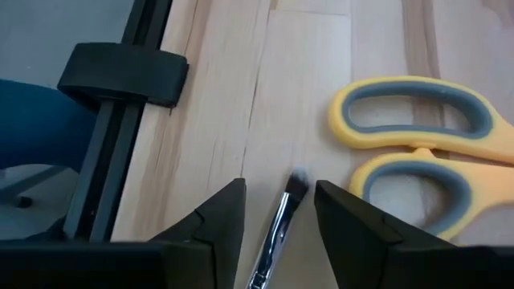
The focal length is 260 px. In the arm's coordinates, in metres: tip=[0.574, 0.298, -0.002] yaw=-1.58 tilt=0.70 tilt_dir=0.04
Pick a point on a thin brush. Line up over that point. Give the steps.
Thin brush: at (283, 210)
Going straight down, the gripper lands at: (282, 190)
Gap right in the picture: about 0.000 m
Gap up in the picture: about -0.009 m
Picture right, in the arm's axes = (cos(yaw), sin(yaw)) = (cos(-1.58), sin(-1.58)) = (-0.009, -1.000)
Picture up, in the arm's axes = (-sin(yaw), cos(yaw)) = (1.000, -0.009)
Move = gap right * picture right + gap up * picture up = 0.000 * (-0.009, -1.000) + (-0.009) * (1.000, -0.009) = (-0.009, 0.000) m
Goal = tip + move = (0.574, 0.298) + (-0.009, 0.000) = (0.565, 0.298) m
Distance to move = sqrt((-0.009)^2 + 0.000^2) = 0.009 m
Lined up to begin with (within 0.02 m)? 0.009 < 0.02, so yes
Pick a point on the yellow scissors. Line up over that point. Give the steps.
Yellow scissors: at (418, 152)
Going straight down, the gripper lands at: (282, 190)
Gap right in the picture: about 0.053 m
Gap up in the picture: about 0.011 m
Picture right, in the arm's axes = (cos(yaw), sin(yaw)) = (cos(-1.58), sin(-1.58)) = (-0.009, -1.000)
Picture up, in the arm's axes = (-sin(yaw), cos(yaw)) = (1.000, -0.009)
Move = gap right * picture right + gap up * picture up = 0.053 * (-0.009, -1.000) + 0.011 * (1.000, -0.009) = (0.011, -0.053) m
Goal = tip + move = (0.574, 0.298) + (0.011, -0.053) = (0.585, 0.245) m
Distance to move = sqrt(0.011^2 + (-0.053)^2) = 0.054 m
Lined up to begin with (within 0.02 m)? 0.054 >= 0.02, so no
